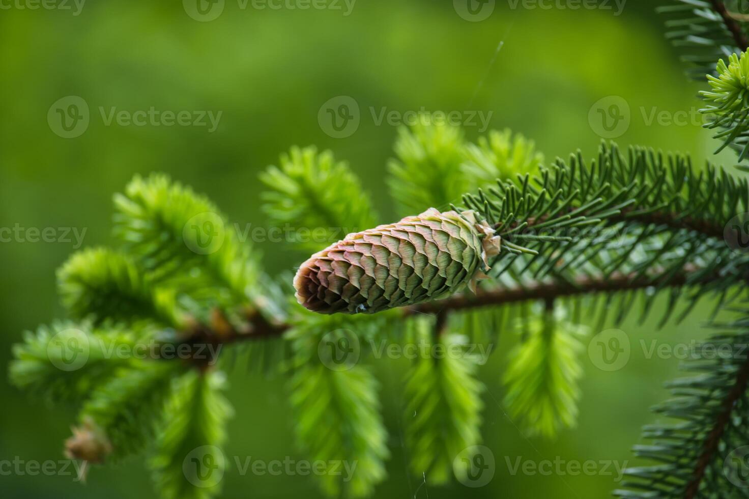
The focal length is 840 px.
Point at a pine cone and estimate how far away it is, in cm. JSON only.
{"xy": [397, 264], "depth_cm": 25.2}
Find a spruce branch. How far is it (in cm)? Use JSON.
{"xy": [441, 405], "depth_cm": 35.8}
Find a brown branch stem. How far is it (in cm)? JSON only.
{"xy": [466, 303], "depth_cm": 33.7}
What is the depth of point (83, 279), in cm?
34.4
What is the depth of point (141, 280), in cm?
35.1
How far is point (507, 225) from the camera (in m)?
0.267
